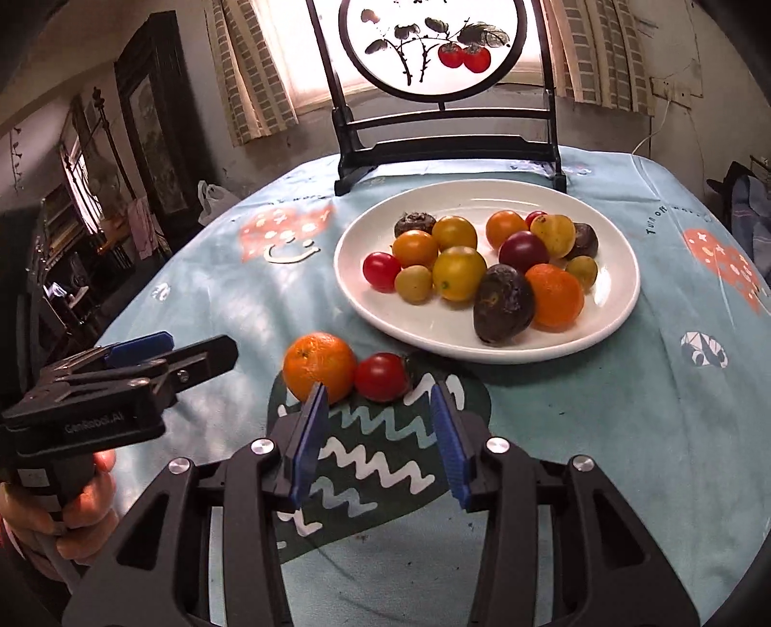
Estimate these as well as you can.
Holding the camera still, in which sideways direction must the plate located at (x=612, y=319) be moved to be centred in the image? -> left
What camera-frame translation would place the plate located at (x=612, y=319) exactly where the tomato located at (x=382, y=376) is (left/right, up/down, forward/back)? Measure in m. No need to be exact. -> left 0.14, down 0.03, forward 0.03
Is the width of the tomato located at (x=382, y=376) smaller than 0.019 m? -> Nope.
